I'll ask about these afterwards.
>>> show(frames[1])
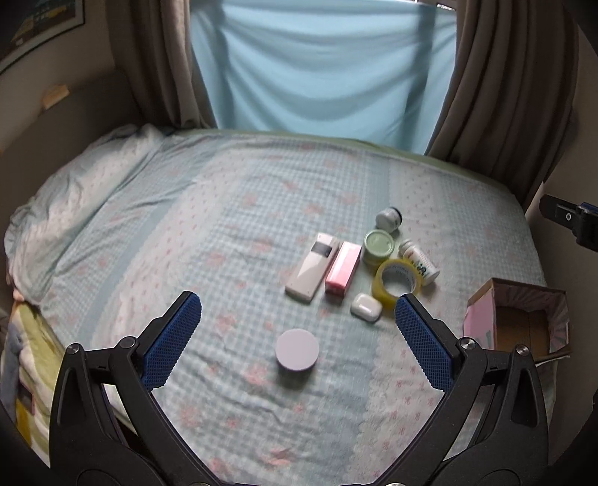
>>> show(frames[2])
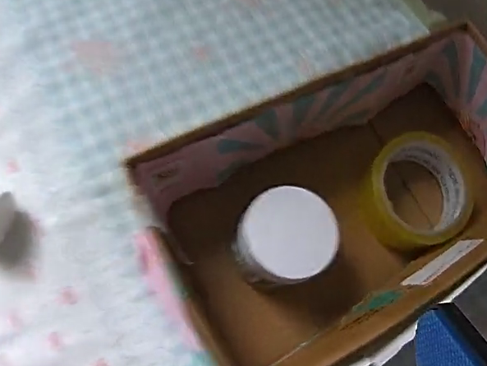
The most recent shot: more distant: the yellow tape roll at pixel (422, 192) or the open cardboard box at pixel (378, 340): yellow tape roll
